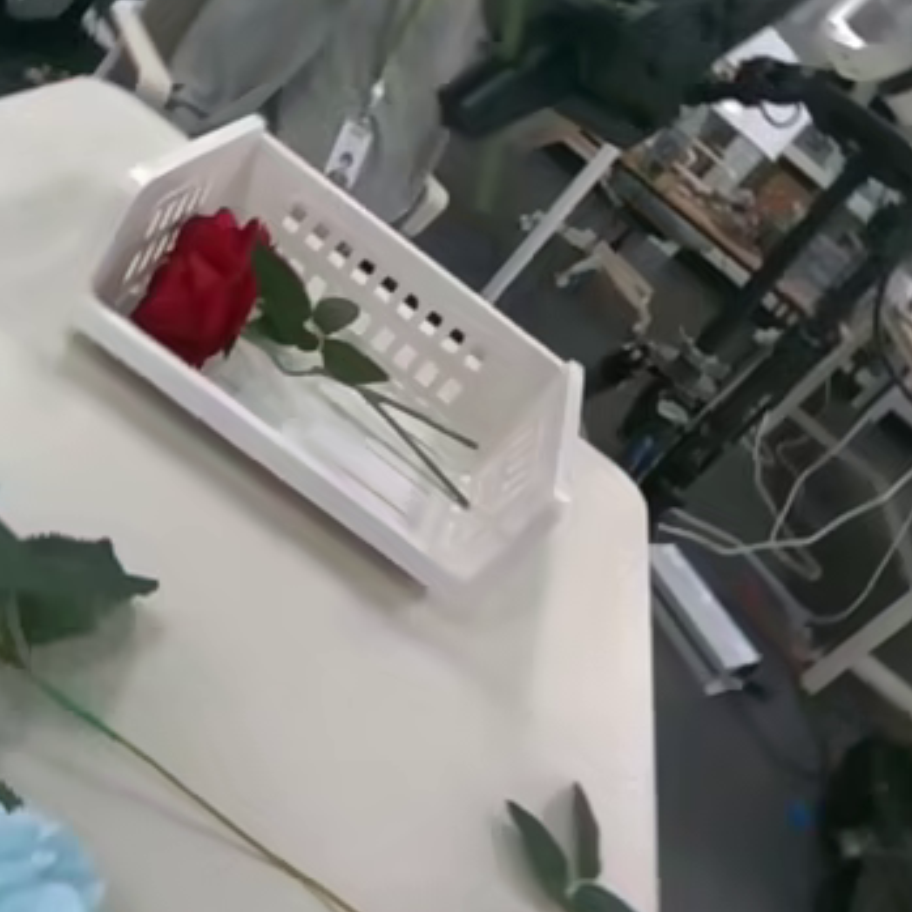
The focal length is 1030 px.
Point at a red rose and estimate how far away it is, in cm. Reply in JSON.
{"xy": [210, 286], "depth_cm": 71.3}
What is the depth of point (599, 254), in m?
4.343
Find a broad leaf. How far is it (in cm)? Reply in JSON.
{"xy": [539, 850], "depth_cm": 60.5}
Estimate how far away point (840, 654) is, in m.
2.751
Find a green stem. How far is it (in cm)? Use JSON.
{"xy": [14, 618], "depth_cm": 46.5}
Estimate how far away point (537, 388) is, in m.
0.902
